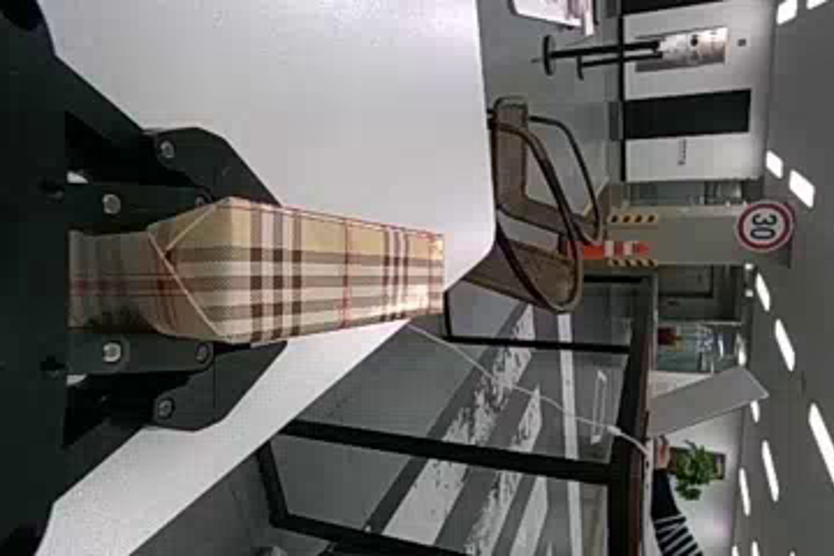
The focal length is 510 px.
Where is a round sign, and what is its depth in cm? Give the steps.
Location: (765, 228)
Endpoints: (737, 227), (793, 227)
Span in pixels = 793 - 737 = 56 px
Actual span ≈ 45.5 cm
Distance from the camera = focal length · actual span / span in pixels = 510 · 45.5 / 56 = 414.4 cm
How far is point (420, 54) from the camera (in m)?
0.419
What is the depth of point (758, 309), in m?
9.383
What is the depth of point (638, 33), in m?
9.252
